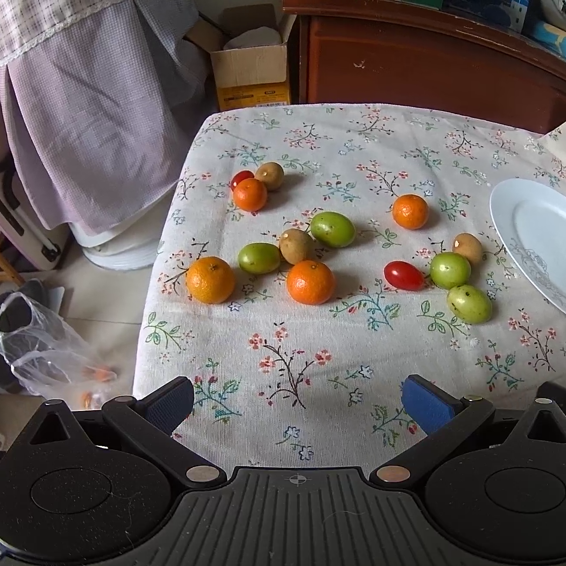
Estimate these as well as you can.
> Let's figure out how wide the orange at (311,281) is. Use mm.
33 mm.
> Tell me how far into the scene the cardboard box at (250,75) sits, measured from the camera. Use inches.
17.3 in.
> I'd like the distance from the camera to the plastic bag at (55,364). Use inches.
14.9 in.
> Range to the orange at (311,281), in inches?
8.5 in.
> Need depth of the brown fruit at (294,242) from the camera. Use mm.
232 mm.
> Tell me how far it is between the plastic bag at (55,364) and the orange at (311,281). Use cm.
42.1 cm.
